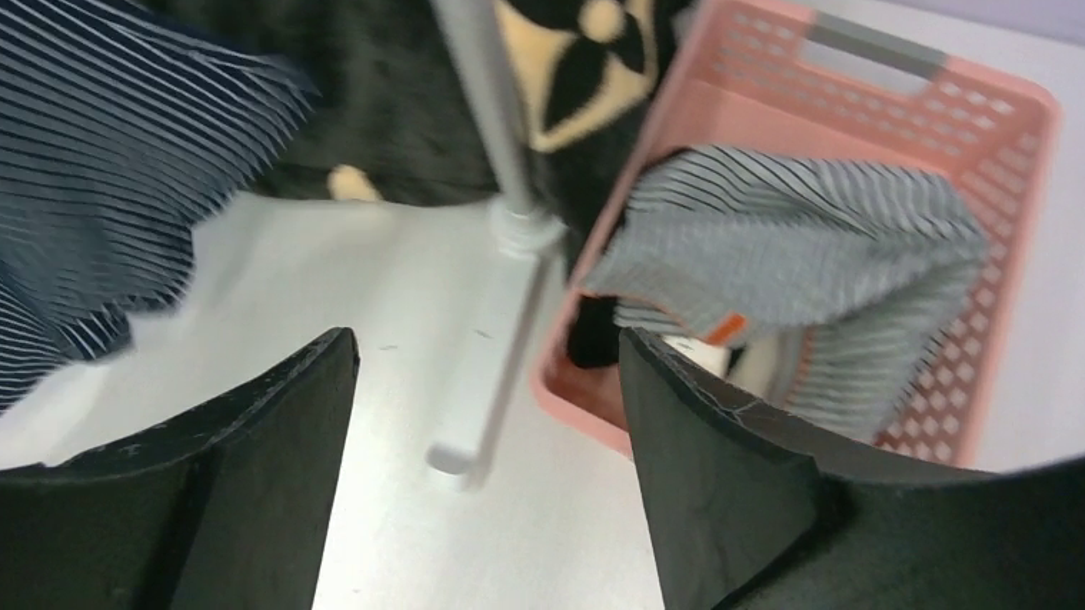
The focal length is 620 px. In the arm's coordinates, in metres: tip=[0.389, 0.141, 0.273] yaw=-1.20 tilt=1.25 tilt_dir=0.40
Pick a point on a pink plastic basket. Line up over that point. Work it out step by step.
Pink plastic basket: at (968, 130)
Where the gripper would land: (523, 439)
Offset right in the picture ≈ 0.287 m
Offset up in the picture ≈ 0.183 m
Picture right, in the arm's axes = (cos(yaw), sin(yaw)) = (cos(-1.20), sin(-1.20)) = (0.362, -0.932)
Picture up, in the arm's axes = (-sin(yaw), cos(yaw)) = (0.932, 0.362)
Move = offset right * picture right + offset up * picture up = 0.287 * (0.362, -0.932) + 0.183 * (0.932, 0.362) = (0.274, -0.201) m
Target = tip + move = (0.389, 0.141) + (0.274, -0.201) = (0.663, -0.060) m
Distance to move = sqrt(0.274^2 + (-0.201)^2) = 0.340 m
Lined up before moving (within 0.02 m)? 0.340 >= 0.02, so no
